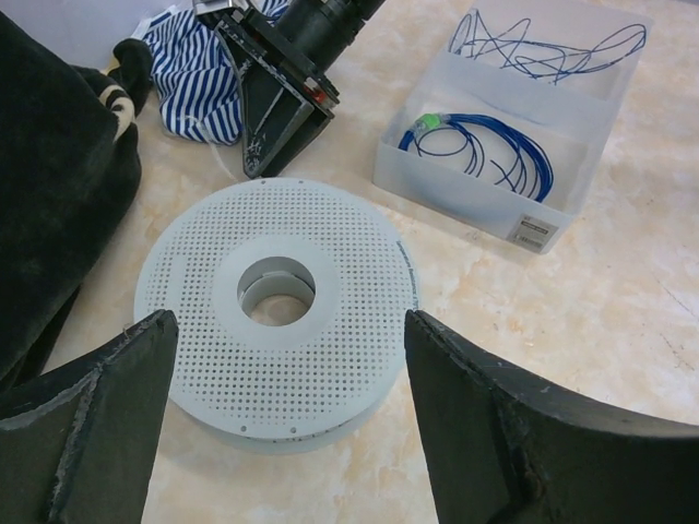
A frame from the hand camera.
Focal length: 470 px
Query: Robot self-check: advance 11 cm in gripper direction; still short of the pale round spool @ column 283, row 386? Return a boolean.
Result: false
Query: If you want to line up with the blue-and-white striped cloth @ column 193, row 70, is it a left or a right move?
Result: The lateral correction needed for the blue-and-white striped cloth @ column 193, row 70 is to the left.
Query: What is the lateral distance, with direction, from the gripper tips to the pale round spool @ column 283, row 386? [cm]
Result: The lateral move that lines the hand up with the pale round spool @ column 283, row 386 is 0.4 cm left.
Query: What's the along-axis gap between the gripper tips and the blue-and-white striped cloth @ column 193, row 70? [cm]
Result: In the gripper's forward direction, the gap from the tips to the blue-and-white striped cloth @ column 193, row 70 measures 41.0 cm.
